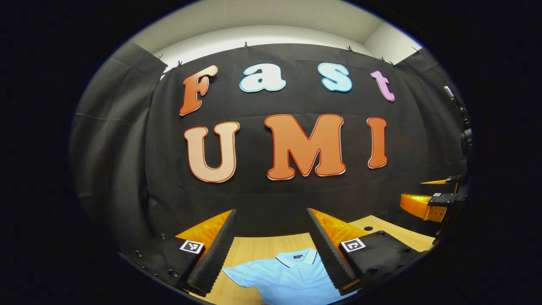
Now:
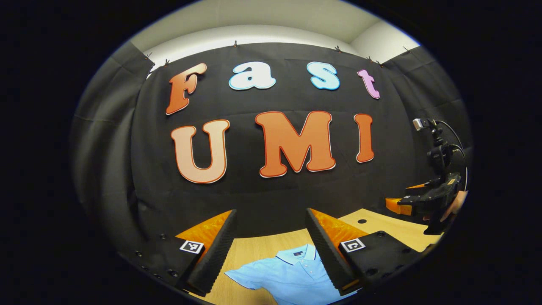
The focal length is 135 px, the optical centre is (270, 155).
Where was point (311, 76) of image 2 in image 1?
[323, 78]
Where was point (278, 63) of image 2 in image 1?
[289, 64]
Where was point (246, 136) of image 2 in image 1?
[255, 138]
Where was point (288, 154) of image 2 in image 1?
[296, 157]
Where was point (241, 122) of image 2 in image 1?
[251, 124]
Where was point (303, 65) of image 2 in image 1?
[314, 66]
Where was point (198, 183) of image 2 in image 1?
[208, 182]
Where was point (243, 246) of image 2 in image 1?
[246, 245]
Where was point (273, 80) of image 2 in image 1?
[284, 82]
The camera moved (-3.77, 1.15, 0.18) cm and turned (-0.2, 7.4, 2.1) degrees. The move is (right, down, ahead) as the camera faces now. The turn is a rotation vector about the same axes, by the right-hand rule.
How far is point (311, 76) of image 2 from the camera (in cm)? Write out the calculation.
Same point in image 1: (323, 78)
Lens distortion: too large to triangulate
Depth ~ 60.5 cm
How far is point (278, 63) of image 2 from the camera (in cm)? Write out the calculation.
Same point in image 1: (289, 64)
Lens distortion: too large to triangulate
Depth ~ 57.9 cm
